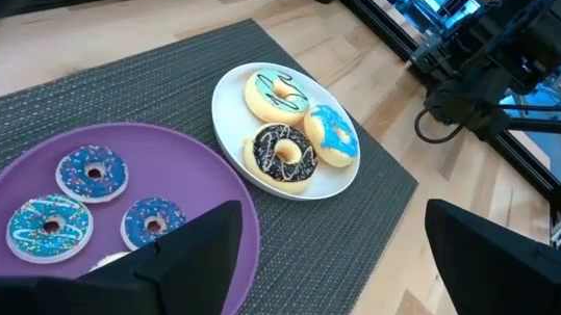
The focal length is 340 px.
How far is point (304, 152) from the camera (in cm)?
37.3
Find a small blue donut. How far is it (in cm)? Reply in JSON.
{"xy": [50, 224], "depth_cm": 23.7}
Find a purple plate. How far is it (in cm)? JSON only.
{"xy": [180, 172], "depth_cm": 31.3}
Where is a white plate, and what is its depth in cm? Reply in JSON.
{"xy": [237, 124], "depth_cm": 37.8}
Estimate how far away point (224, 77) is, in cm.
38.5
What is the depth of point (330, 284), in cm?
34.2
